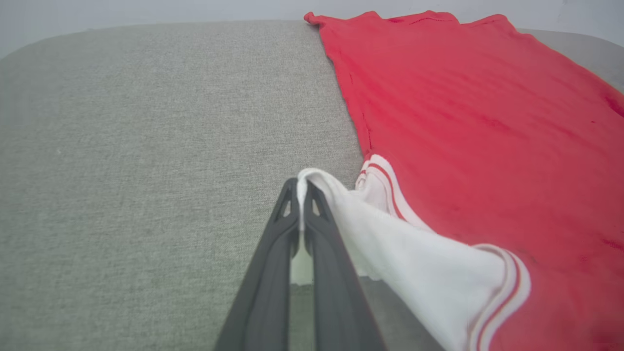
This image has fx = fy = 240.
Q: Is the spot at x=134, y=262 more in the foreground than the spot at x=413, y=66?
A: Yes
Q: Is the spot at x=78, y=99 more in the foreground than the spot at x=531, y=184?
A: No
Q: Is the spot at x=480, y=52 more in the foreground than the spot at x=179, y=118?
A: No
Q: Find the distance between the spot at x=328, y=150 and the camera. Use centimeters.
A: About 18.0 centimeters
